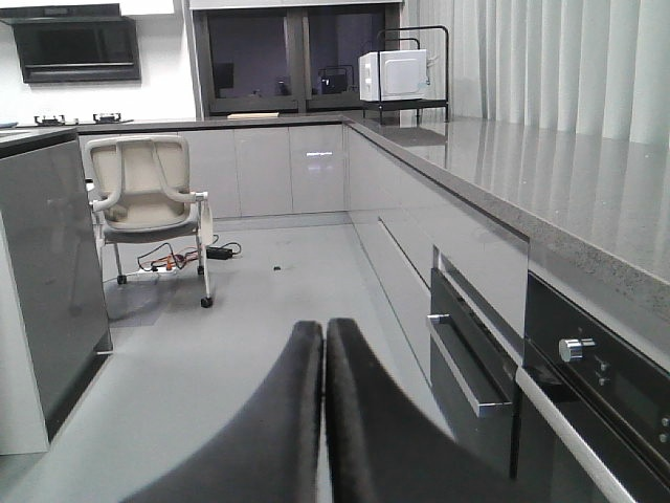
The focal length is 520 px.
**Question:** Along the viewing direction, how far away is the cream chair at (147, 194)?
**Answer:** around 246.0 centimeters

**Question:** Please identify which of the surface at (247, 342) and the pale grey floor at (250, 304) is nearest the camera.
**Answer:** the surface at (247, 342)

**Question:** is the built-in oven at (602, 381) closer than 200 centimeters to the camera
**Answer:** yes

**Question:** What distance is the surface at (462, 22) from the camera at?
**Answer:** around 308.6 centimeters

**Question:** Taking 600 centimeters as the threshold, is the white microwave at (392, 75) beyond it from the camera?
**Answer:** no

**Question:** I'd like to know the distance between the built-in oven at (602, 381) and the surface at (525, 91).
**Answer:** around 186.7 centimeters

